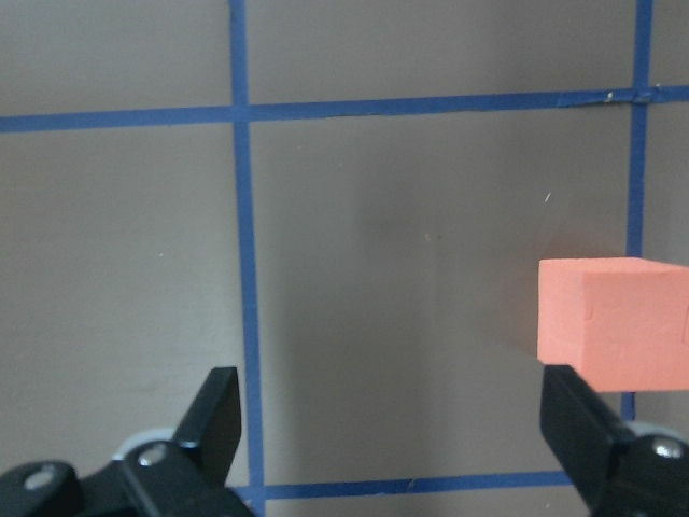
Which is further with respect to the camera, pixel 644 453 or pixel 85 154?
pixel 85 154

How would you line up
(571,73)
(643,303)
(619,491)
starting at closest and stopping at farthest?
(619,491)
(643,303)
(571,73)

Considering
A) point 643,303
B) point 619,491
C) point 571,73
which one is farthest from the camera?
point 571,73

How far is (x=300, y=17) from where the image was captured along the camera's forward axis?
0.990 feet

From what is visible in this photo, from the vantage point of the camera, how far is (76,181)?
0.31 meters

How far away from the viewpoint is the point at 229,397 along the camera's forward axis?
133 mm

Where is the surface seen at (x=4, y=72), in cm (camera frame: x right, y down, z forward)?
(-21.2, -11.2, 30.5)

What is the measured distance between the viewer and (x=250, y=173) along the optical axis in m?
0.31

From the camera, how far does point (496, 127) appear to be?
30.7 centimetres

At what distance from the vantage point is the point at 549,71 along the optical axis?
30.4 centimetres

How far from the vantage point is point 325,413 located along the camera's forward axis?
1.061ft

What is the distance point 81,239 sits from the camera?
31.3 cm

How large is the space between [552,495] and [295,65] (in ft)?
1.05

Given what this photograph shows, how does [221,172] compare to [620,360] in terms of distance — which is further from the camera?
[221,172]

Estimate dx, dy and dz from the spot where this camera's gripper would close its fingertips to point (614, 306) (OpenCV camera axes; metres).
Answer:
(0.122, -0.013, 0.099)

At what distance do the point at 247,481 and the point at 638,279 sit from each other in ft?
0.86

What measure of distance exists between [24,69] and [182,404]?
22.8 cm

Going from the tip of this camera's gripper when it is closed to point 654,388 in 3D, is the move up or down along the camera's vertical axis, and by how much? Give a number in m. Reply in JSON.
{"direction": "down", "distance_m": 0.030}

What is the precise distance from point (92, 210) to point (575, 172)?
0.983 ft

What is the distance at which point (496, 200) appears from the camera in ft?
1.02

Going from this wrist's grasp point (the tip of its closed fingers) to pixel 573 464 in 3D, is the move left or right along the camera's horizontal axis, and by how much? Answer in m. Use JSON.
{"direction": "right", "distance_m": 0.042}

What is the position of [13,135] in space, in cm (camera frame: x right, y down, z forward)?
(-20.9, -7.5, 30.8)

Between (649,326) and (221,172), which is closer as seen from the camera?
(649,326)

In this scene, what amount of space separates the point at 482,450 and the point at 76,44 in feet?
1.17

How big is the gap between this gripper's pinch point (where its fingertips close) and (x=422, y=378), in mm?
170

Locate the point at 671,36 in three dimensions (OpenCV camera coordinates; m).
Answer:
(0.192, -0.133, 0.302)

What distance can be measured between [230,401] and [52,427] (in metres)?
0.26
